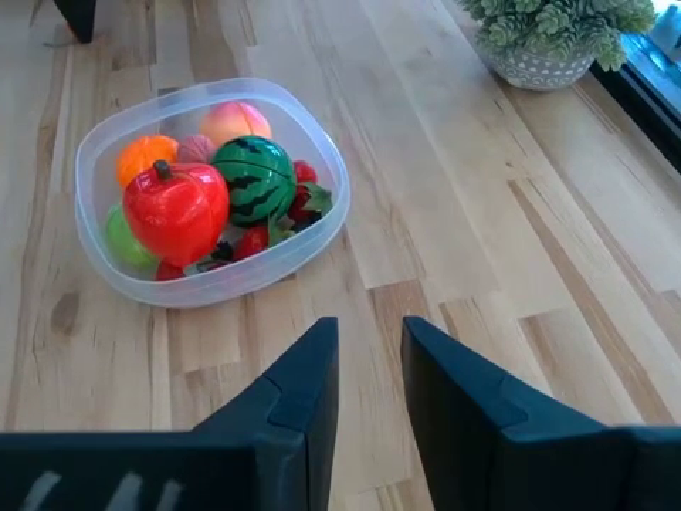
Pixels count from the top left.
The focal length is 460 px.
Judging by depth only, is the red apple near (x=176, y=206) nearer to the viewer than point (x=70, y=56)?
yes
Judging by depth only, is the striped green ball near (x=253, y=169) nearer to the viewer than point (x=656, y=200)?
yes
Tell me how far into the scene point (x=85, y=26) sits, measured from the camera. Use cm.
42.9
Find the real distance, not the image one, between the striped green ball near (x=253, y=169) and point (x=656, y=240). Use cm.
29.5
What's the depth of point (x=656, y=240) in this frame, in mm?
342
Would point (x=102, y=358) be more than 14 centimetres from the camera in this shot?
yes
